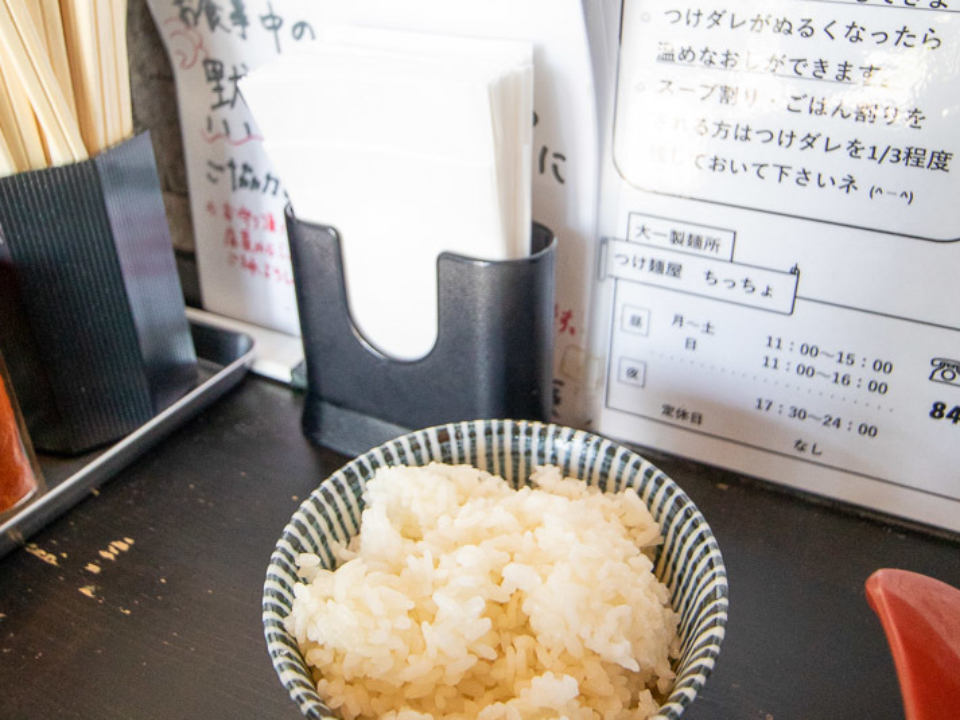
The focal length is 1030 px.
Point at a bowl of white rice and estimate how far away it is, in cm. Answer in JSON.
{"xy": [496, 618], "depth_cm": 28.0}
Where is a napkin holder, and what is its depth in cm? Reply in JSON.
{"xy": [453, 369], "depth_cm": 36.4}
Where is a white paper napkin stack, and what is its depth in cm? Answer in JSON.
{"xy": [404, 163], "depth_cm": 34.4}
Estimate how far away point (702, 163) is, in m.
0.361
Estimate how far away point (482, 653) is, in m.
0.270
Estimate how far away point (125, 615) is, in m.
0.339
